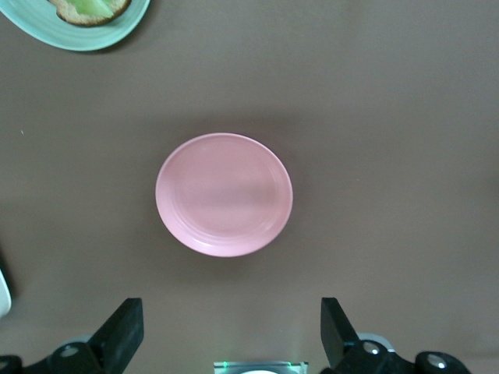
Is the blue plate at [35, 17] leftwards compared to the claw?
yes
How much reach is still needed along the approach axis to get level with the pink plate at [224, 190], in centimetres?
30.0 centimetres
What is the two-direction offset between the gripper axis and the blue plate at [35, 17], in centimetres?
left: 24.3 centimetres and up: 24.7 centimetres
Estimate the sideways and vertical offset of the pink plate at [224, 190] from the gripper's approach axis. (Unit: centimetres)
left: 3.2 centimetres and up: 3.6 centimetres
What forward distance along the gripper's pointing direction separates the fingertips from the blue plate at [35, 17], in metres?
0.209 metres
